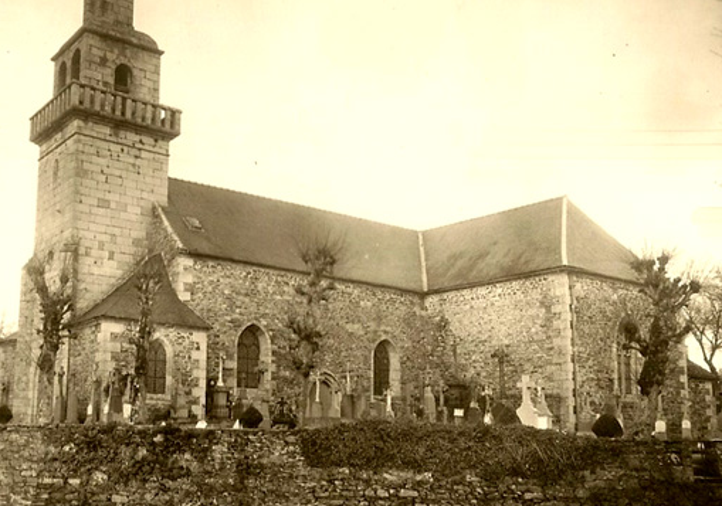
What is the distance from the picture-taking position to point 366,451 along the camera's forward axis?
57.8 ft

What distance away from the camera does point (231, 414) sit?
27.9 m

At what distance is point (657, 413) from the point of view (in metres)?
30.4

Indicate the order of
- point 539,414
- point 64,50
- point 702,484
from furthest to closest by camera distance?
point 64,50 → point 539,414 → point 702,484

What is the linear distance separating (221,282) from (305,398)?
6734 millimetres

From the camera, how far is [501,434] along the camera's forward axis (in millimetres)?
17727

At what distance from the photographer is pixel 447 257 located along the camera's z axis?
3789 cm

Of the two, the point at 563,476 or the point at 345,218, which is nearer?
the point at 563,476

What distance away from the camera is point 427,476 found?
17.4 metres

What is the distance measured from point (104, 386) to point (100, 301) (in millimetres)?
4304

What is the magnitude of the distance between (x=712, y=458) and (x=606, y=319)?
615 inches

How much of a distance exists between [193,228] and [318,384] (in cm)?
731

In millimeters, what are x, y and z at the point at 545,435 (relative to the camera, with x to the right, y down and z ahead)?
(3793, 3761, 17749)

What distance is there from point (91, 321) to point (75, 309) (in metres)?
2.30

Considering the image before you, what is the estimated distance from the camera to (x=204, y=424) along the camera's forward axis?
22083 millimetres

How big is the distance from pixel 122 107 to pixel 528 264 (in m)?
16.4

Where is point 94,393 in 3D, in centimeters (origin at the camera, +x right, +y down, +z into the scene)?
(-758, 399, 2441)

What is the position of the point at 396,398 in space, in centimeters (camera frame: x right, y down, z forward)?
(140, 576, 3397)

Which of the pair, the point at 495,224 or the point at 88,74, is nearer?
the point at 88,74

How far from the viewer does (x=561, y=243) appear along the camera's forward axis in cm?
3299

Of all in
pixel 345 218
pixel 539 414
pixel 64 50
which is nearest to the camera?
pixel 539 414

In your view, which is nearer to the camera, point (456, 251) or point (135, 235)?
point (135, 235)

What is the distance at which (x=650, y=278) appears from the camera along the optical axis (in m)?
27.5
